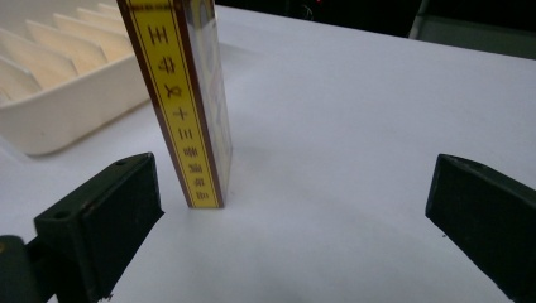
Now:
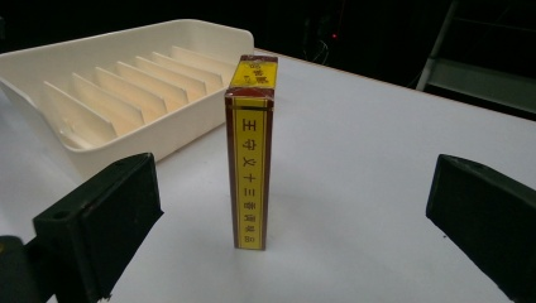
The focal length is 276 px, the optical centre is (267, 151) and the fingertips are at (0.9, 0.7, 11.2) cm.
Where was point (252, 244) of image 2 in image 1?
[206, 201]
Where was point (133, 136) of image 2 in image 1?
[63, 90]
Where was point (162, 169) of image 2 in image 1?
[112, 130]
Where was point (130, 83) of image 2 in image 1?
[66, 34]
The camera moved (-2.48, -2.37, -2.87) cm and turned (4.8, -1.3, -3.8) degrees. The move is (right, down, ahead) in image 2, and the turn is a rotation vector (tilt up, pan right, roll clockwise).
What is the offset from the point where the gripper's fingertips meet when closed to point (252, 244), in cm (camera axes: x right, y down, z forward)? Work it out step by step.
Same point in image 1: (206, 201)
Lens distortion: small
Corrected for the turn = (206, 201) rotated by (-4.8, 1.3, 3.8) degrees = (207, 221)
Disparity in x = 207 − 252 = -45 px
Pixels from centre = 207 − 267 = -60 px
Depth = (focal length × move right − pixels from centre × move ahead) / disparity = (276 × (-2.48) − (-60) × (-2.87)) / (-45) = (-684.48 − 172.2) / (-45) = -856.68 / (-45) = 19.0 cm
Right of the camera = (x − centre x) × depth / focal length = (252 − 267) × 19.0 / 276 = -1.0 cm
Down from the camera = (y − centre y) × depth / focal length = (244 − 151) × 19.0 / 276 = 6.4 cm
From the fingertips = (right, down, depth) − fingertips = (-1.0, 6.4, 19.0) − (0.9, 0.7, 11.2) = (-1.9, 5.7, 7.8) cm
If I closed now, would that point be between the fingertips? no
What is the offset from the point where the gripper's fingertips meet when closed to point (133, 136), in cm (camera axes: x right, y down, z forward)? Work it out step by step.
Same point in image 1: (63, 90)
Lens distortion: small
Corrected for the turn = (63, 90) rotated by (-4.8, 1.3, 3.8) degrees = (79, 102)
Disparity in x = 79 − 133 = -54 px
Pixels from centre = 79 − 267 = -188 px
Depth = (focal length × move right − pixels from centre × move ahead) / disparity = (276 × (-2.48) − (-188) × (-2.87)) / (-54) = (-684.48 − 539.56) / (-54) = -1224.04 / (-54) = 22.7 cm
Right of the camera = (x − centre x) × depth / focal length = (133 − 267) × 22.7 / 276 = -11.0 cm
Down from the camera = (y − centre y) × depth / focal length = (136 − 151) × 22.7 / 276 = -1.2 cm
From the fingertips = (right, down, depth) − fingertips = (-11.0, -1.2, 22.7) − (0.9, 0.7, 11.2) = (-11.9, -1.9, 11.5) cm
If I closed now, would that point be between the fingertips? no
